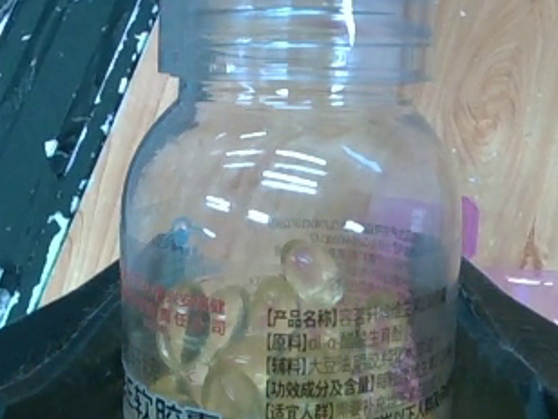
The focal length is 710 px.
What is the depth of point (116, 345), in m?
0.104
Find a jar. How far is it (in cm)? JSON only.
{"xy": [292, 202], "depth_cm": 8.5}
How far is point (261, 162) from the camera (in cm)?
8.6
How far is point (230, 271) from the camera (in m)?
0.085
